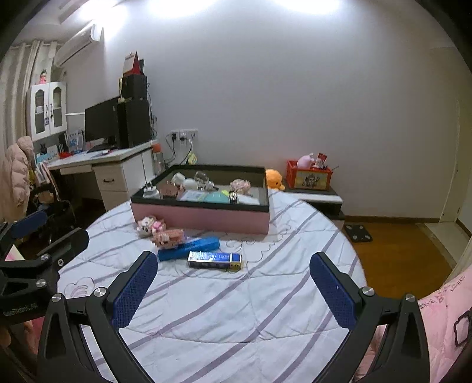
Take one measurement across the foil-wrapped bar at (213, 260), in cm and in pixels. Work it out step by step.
Real size ~ 8.0 cm
Opposite edges: (187, 259), (242, 262)
Apparent size = sqrt((242 - 187)**2 + (262 - 259)**2) = 55 px
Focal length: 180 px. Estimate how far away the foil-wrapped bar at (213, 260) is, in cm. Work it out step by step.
Depth = focal length * real size / apparent size = 180 * 8.0 / 55 = 26.2 cm
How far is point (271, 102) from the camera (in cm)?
120.6
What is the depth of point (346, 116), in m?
1.154
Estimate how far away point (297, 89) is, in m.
1.130
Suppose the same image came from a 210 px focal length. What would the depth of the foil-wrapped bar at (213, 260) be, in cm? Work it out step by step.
Depth = focal length * real size / apparent size = 210 * 8.0 / 55 = 30.5 cm
